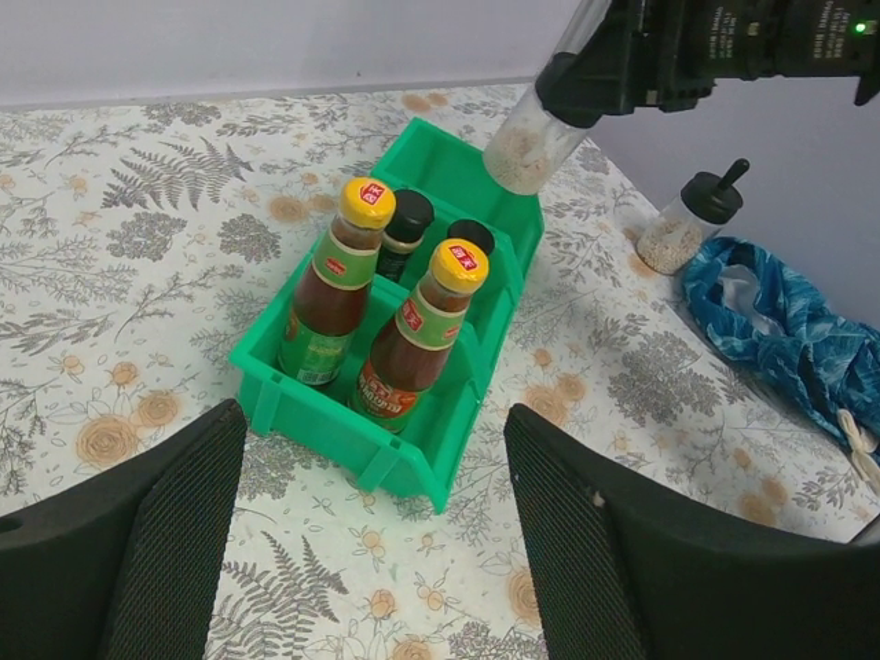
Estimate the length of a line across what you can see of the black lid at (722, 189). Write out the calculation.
Real size ≈ 5.4 cm
Opposite edges: (705, 172), (740, 207)
Size in the image = √((740 − 705)² + (207 − 172)²) = 49 px
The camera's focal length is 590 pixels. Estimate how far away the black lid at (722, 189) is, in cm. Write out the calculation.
Distance from the camera = focal length × real size ÷ size in the image = 590 × 5.4 ÷ 49 = 65.0 cm
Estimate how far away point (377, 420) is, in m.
0.436
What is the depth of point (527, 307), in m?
0.614
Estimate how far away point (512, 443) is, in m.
0.141
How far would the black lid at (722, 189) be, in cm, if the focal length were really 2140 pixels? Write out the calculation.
Distance from the camera = focal length × real size ÷ size in the image = 2140 × 5.4 ÷ 49 = 235.8 cm
